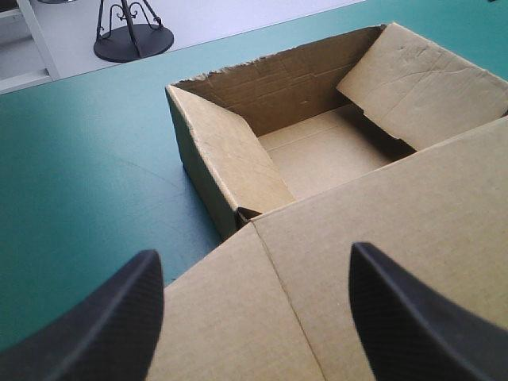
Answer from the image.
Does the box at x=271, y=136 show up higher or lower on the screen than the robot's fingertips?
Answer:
Higher
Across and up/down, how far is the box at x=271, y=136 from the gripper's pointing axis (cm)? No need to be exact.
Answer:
3 centimetres to the right, 6 centimetres down
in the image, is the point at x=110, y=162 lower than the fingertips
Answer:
No
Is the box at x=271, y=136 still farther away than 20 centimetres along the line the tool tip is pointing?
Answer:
Yes
